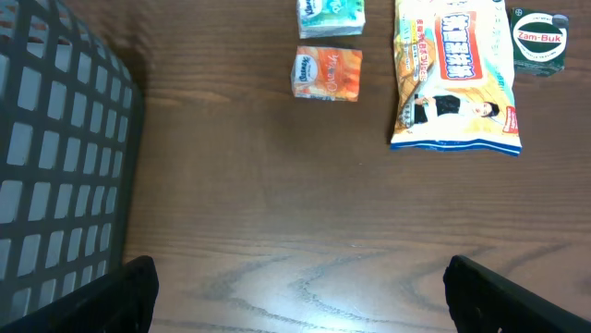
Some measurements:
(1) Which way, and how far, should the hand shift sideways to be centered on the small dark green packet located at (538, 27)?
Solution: 10.3 inches to the right
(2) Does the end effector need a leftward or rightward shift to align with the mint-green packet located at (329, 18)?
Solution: right
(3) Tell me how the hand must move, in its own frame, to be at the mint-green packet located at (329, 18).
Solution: 1.3 inches to the right, 2.9 inches up and 11.7 inches forward
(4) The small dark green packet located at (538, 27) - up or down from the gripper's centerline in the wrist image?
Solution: up
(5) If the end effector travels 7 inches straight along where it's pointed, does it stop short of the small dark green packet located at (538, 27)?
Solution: yes
